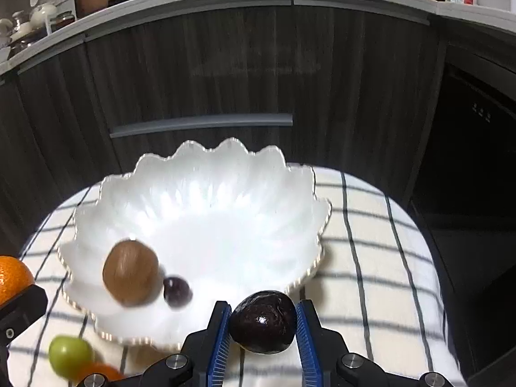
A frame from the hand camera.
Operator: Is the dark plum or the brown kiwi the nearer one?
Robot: Measured from the camera, the closer of the dark plum and the brown kiwi is the dark plum.
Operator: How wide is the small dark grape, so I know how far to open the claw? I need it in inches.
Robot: The small dark grape is roughly 1.1 inches across.
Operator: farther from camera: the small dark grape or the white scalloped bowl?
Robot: Comparing the white scalloped bowl and the small dark grape, the more distant object is the white scalloped bowl.
